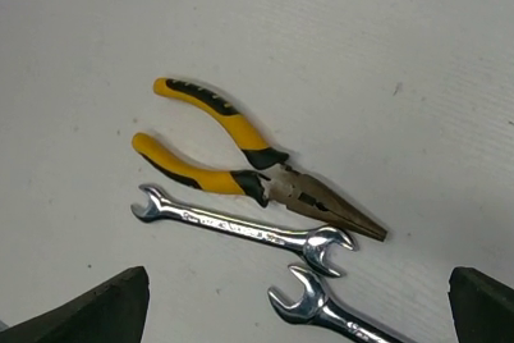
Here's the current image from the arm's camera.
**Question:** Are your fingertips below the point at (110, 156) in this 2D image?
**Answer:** Yes.

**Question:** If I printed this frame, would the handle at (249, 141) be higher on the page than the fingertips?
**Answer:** Yes.

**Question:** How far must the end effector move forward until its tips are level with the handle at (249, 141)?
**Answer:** Along where the gripper points, the separation between its tips and the handle at (249, 141) is 13.2 centimeters.

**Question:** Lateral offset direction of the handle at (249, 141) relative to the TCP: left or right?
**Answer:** The side of the gripper that the handle at (249, 141) is on is the left.

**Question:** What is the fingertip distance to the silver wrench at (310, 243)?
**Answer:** Right now, the silver wrench at (310, 243) is 13.4 centimeters from the gripper tips.

